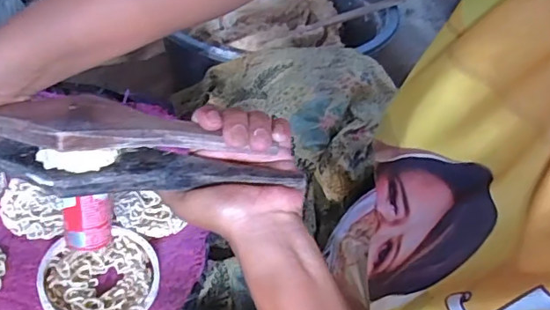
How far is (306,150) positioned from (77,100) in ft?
0.802

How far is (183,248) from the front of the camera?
0.424 meters

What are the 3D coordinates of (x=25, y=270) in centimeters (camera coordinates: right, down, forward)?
(-18.8, 8.7, 38.6)

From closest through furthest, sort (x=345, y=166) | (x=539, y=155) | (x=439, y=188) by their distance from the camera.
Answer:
(x=539, y=155) < (x=439, y=188) < (x=345, y=166)

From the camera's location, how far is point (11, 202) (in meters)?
0.419

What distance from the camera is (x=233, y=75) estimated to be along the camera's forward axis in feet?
2.106

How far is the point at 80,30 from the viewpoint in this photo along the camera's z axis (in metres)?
0.330

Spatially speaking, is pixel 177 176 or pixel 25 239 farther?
pixel 25 239

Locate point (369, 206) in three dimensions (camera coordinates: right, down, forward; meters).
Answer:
(0.080, 0.043, 0.446)

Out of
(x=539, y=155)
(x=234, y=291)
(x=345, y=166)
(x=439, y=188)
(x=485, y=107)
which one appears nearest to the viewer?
(x=539, y=155)

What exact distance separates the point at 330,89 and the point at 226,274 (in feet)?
0.766

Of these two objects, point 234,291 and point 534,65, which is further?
point 234,291

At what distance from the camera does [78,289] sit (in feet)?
1.251

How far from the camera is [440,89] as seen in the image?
0.280 meters

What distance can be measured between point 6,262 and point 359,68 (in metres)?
0.414

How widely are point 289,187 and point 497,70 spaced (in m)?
0.159

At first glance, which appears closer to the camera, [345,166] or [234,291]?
[234,291]

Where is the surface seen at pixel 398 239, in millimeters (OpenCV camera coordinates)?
(73, 49, 312)

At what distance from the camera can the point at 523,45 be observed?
0.234 meters

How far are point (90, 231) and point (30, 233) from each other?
69 millimetres

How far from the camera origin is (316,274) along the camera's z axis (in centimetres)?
34.0

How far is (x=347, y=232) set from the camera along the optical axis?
442 mm

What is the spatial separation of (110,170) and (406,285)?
0.661 ft
